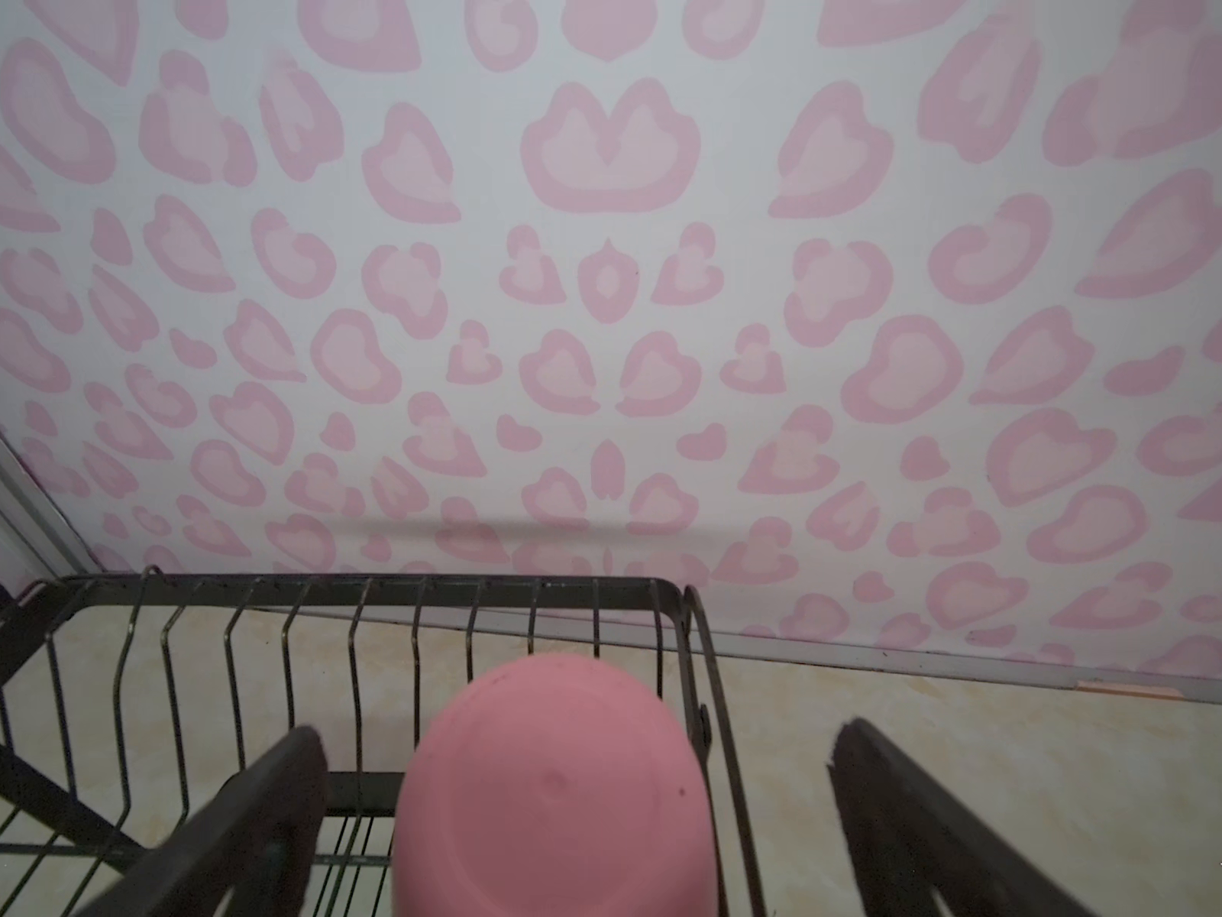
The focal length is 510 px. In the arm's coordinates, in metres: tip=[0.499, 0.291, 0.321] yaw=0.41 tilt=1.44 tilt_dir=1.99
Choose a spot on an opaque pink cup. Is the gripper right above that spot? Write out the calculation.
Opaque pink cup: at (555, 810)
Going straight down, the gripper lands at: (571, 775)
Offset right in the image ≈ -0.002 m
Offset up in the image ≈ -0.006 m
Image right, in the arm's axes = (cos(yaw), sin(yaw)) = (cos(0.41), sin(0.41)) = (0.917, 0.399)
Image up, in the arm's axes = (-sin(yaw), cos(yaw)) = (-0.399, 0.917)
Move = offset right · image right + offset up · image up = -0.002 · (0.917, 0.399) + (-0.006) · (-0.399, 0.917) = (0.001, -0.006) m
Target = tip + move = (0.499, 0.291) + (0.001, -0.006) = (0.500, 0.285) m
Length of the move = √(0.001² + (-0.006)²) = 0.006 m
Lined up (within 0.02 m)? 0.006 < 0.02, so yes
